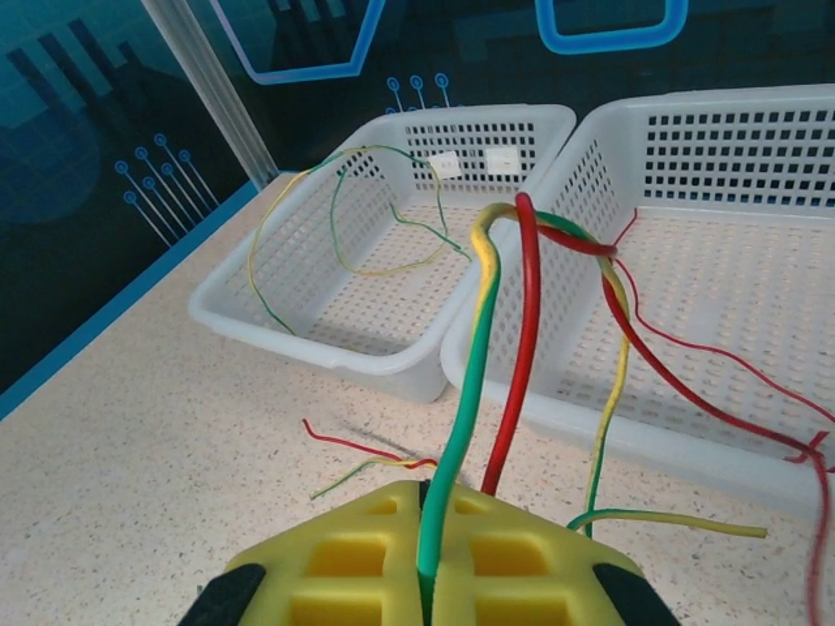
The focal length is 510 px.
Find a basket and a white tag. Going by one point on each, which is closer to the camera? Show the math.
Basket: pixel (726, 172), depth: about 45.2 cm
White tag: pixel (502, 159), depth: about 56.0 cm
Compare the depths: 45.2 < 56.0
Answer: basket
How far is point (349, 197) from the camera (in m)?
0.591
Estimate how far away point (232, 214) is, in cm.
87.1
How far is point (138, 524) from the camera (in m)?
0.435
